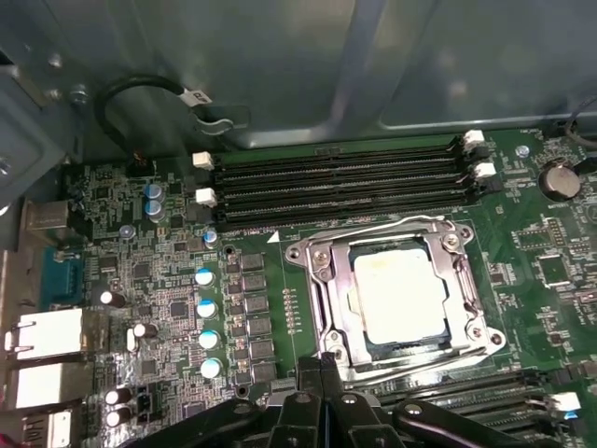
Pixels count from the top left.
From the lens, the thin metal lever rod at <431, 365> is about 0.174 metres away.
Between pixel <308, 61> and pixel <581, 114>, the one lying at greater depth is pixel <581, 114>.
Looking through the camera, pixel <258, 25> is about 0.136 metres away.
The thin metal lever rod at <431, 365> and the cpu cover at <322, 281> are 0.065 metres apart.
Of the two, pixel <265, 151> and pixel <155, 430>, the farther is pixel <265, 151>.
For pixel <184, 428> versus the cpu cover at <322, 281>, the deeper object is the cpu cover at <322, 281>.
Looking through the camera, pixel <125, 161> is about 0.197 metres away.
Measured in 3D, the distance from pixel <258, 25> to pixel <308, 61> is 0.028 metres.
